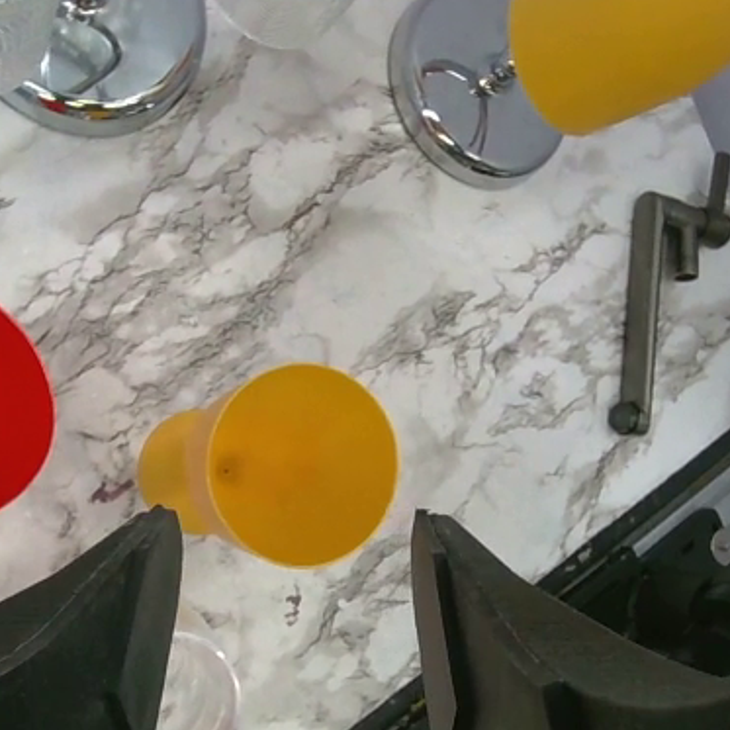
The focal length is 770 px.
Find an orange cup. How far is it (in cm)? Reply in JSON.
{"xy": [280, 468], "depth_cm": 39.2}
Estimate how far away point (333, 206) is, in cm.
50.6
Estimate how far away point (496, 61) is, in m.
0.54
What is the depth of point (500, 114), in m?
0.54
